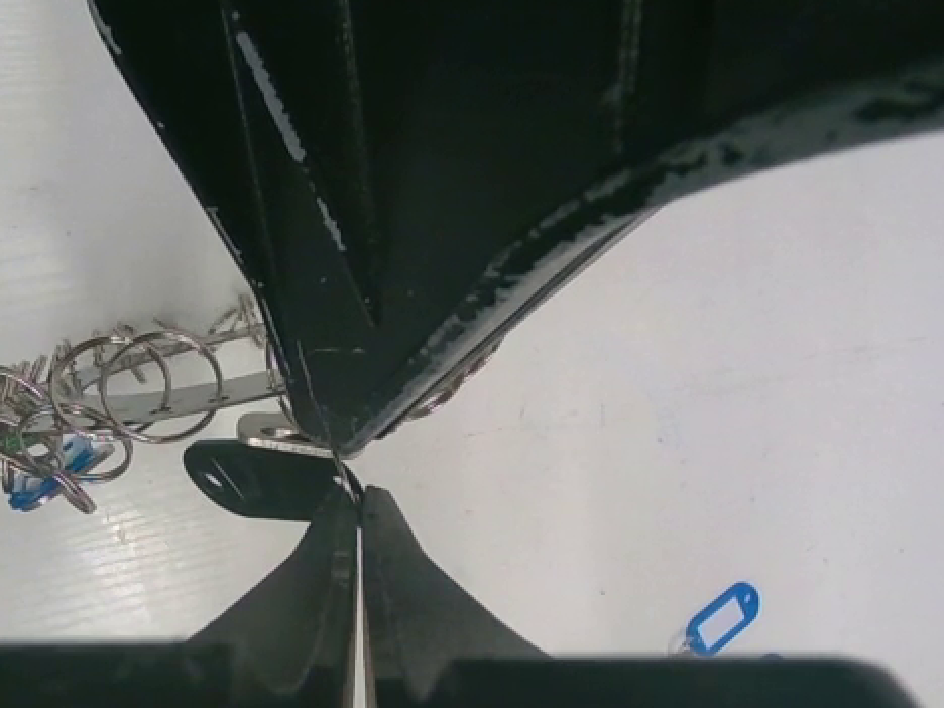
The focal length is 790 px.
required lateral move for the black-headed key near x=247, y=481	left
